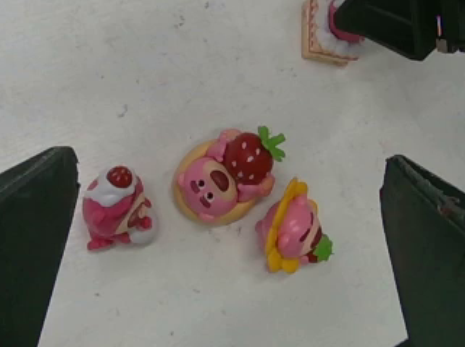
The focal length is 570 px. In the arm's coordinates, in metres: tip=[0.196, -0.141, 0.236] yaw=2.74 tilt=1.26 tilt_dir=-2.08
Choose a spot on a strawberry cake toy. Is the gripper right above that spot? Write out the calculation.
Strawberry cake toy: at (225, 175)
Going straight down, the gripper lands at: (128, 244)
Error right in the picture ~ 0.051 m
Error up in the picture ~ 0.040 m
Picture right, in the arm's axes = (cos(yaw), sin(yaw)) = (cos(2.74), sin(2.74)) = (-0.920, 0.391)
Picture up, in the arm's axes = (-sin(yaw), cos(yaw)) = (-0.391, -0.920)
Move = error right * picture right + error up * picture up = 0.051 * (-0.920, 0.391) + 0.040 * (-0.391, -0.920) = (-0.063, -0.017) m
Goal = tip + move = (0.196, -0.141) + (-0.063, -0.017) = (0.133, -0.158) m
Length of the move = sqrt((-0.063)**2 + (-0.017)**2) = 0.065 m
Lined up (within 0.02 m)? 0.065 >= 0.02, so no
